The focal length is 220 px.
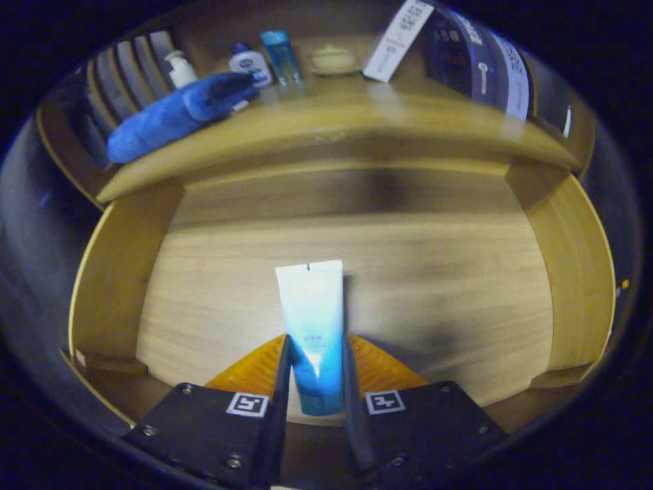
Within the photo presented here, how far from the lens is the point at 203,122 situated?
151 mm

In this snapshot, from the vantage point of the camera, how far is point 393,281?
194mm

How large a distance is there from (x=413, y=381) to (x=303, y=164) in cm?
27.5

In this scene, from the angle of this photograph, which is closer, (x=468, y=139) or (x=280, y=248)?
(x=468, y=139)

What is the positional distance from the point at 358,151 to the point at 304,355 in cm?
24.6

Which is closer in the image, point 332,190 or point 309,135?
point 309,135

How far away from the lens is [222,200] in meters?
0.28

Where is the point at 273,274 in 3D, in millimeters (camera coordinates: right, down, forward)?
(-52, 33, 213)

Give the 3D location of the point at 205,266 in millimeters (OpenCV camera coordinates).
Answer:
(-137, 27, 227)

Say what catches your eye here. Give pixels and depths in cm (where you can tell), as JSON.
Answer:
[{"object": "rolled blue towel", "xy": [177, 116], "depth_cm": 13.1}, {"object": "white-to-blue tube", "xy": [313, 320]}, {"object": "slim blue tube", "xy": [282, 55]}, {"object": "small pale lidded dish", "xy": [333, 60]}, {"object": "dark blue package", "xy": [475, 64]}, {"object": "blue cap", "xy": [241, 47]}]

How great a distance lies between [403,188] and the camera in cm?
25.0

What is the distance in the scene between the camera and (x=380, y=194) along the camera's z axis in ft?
0.82

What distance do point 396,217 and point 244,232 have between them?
172 mm

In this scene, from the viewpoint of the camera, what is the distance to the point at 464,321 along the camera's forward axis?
16.1cm

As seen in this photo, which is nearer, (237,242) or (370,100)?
(370,100)

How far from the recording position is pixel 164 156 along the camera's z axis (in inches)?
5.90

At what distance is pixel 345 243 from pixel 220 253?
0.14 metres

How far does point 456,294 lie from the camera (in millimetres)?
177
